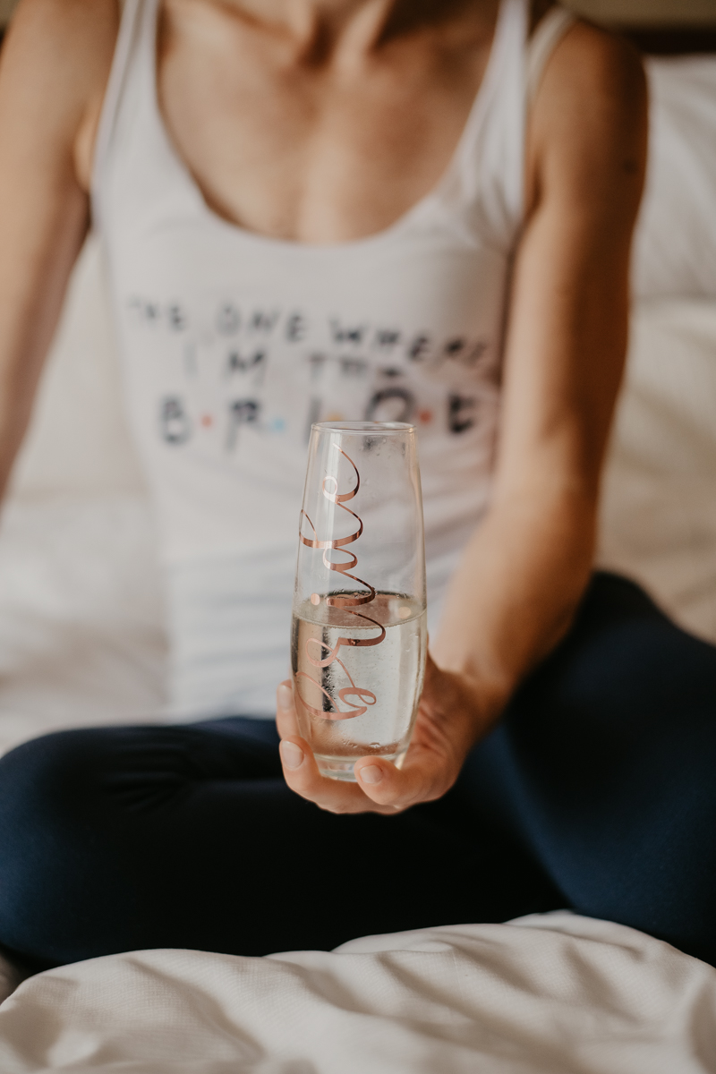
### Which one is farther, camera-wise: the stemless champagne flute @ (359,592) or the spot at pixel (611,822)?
The spot at pixel (611,822)

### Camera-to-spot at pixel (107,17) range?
785 mm

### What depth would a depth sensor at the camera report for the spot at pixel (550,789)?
653 mm

